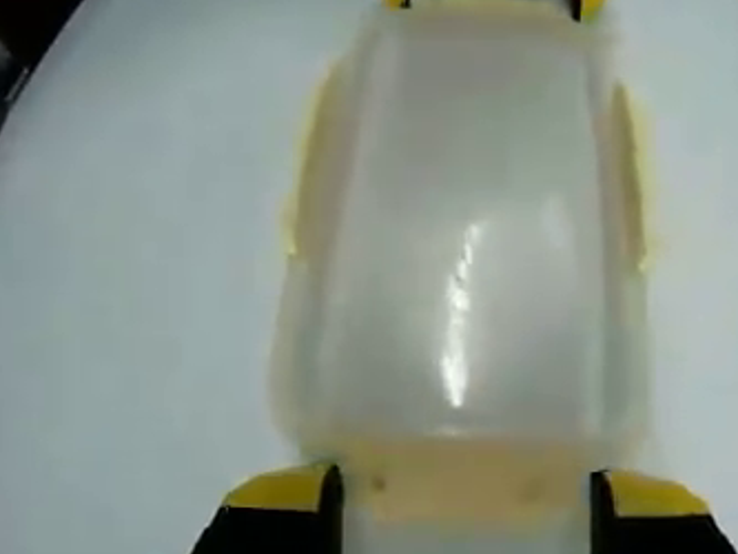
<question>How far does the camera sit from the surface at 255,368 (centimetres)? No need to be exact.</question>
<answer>14 cm</answer>
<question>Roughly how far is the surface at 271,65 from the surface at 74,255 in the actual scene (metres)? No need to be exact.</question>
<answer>0.12 m</answer>
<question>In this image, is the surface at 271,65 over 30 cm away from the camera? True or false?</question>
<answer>False</answer>
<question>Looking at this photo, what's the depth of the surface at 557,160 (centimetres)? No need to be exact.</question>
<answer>15 cm</answer>
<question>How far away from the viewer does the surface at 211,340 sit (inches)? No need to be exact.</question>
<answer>6 in</answer>
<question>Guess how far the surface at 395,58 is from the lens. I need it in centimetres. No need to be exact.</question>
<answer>18 cm</answer>
